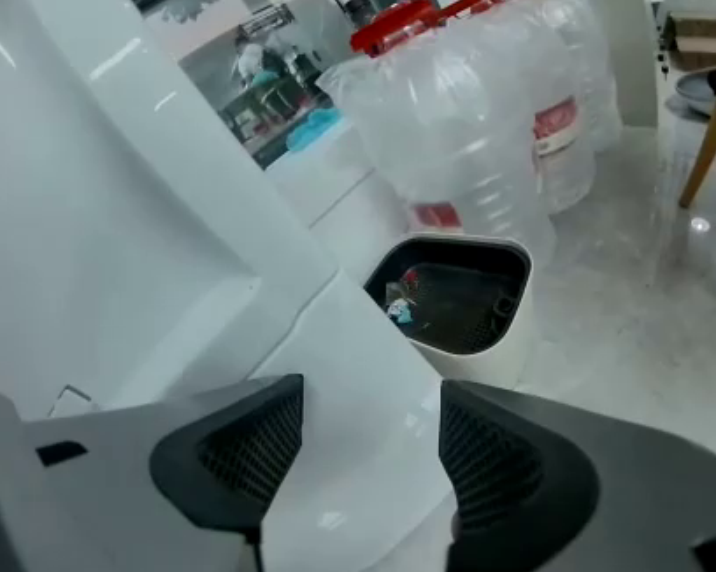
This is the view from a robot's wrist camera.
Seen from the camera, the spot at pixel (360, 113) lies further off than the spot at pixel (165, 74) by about 27 cm.
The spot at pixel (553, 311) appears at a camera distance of 40 cm.
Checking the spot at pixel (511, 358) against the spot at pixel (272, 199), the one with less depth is the spot at pixel (272, 199).
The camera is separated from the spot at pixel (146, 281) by 10 cm.
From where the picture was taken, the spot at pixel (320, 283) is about 11 cm away.
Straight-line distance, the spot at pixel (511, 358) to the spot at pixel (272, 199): 33 cm.
